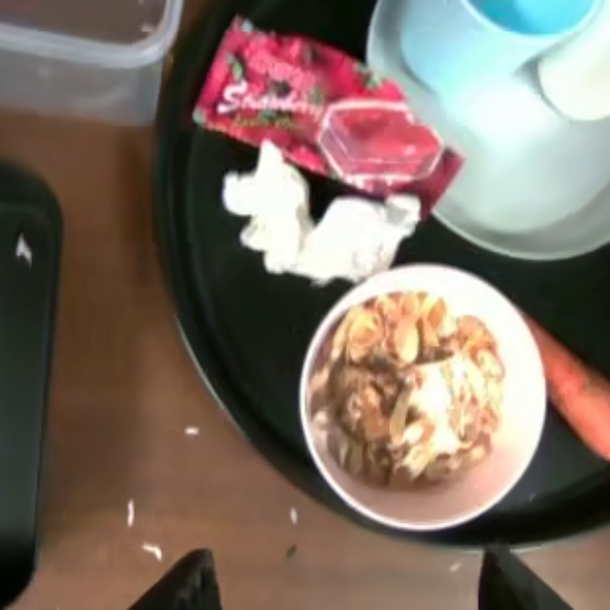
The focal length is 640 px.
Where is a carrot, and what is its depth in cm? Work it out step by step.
Location: (599, 414)
Edges: (559, 411), (596, 374)
Size in pixels = sqrt((596 - 559)^2 + (411 - 374)^2) = 52 px
True size: about 2.8 cm
Distance from the camera = focal length * true size / size in pixels = 640 * 2.8 / 52 = 34.5 cm
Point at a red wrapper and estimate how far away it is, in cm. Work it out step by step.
Location: (294, 95)
Edges: (214, 65), (459, 166)
Size in pixels = sqrt((459 - 214)^2 + (166 - 65)^2) = 265 px
True size: about 12.8 cm
Distance from the camera = focal length * true size / size in pixels = 640 * 12.8 / 265 = 30.9 cm
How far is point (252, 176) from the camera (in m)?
0.31
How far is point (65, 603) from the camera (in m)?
0.30
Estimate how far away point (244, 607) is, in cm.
32.1
